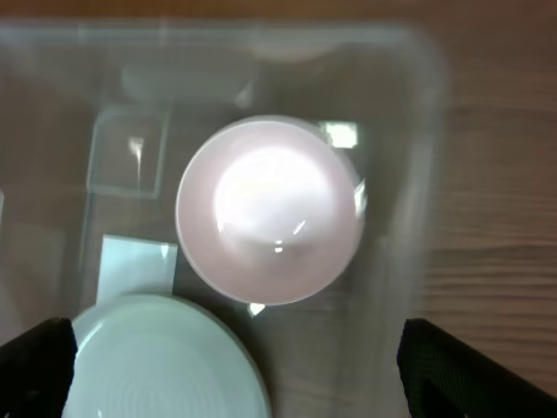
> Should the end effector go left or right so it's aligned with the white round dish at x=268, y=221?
right
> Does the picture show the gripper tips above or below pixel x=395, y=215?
below
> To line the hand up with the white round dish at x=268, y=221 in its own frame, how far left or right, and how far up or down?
right by 0.023m, then down by 0.050m
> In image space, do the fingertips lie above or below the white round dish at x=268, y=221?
below
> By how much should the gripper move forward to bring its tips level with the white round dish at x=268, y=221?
0.154m
